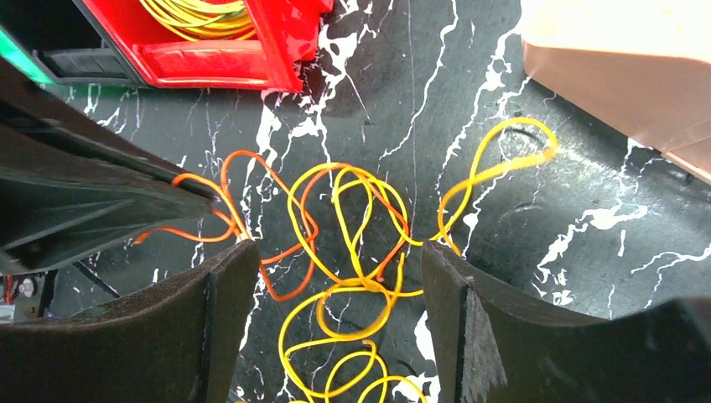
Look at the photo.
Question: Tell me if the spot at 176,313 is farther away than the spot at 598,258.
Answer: No.

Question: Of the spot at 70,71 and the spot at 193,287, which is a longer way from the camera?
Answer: The spot at 70,71.

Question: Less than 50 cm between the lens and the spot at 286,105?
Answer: Yes.

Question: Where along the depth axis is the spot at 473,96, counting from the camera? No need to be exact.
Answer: 18 cm.

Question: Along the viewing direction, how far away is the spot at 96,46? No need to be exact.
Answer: 30 cm.

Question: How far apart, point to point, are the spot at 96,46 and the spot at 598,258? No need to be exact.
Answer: 39 cm.

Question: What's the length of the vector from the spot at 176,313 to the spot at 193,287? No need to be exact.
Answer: 1 cm.

